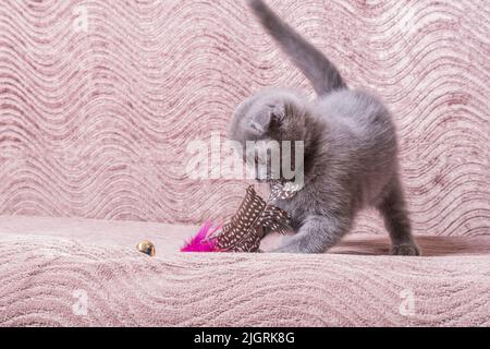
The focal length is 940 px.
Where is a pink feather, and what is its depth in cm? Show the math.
Position in the image: (203, 240)
Endpoints: (181, 251), (220, 227)
Apparent size = sqrt((220 - 181)^2 + (251 - 227)^2) = 46 px
Actual size: about 4.2 cm
Distance from the camera = focal length * actual size / apparent size = 940 * 4.2 / 46 = 85.8 cm
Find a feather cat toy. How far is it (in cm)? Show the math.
Position in the image: (245, 225)
Endpoints: (182, 251), (295, 192)
Apparent size = sqrt((295 - 182)^2 + (251 - 192)^2) = 127 px
Actual size: about 11.3 cm
Distance from the camera = focal length * actual size / apparent size = 940 * 11.3 / 127 = 83.6 cm
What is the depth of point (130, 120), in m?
1.129
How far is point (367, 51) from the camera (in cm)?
106.4
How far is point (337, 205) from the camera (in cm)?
82.3
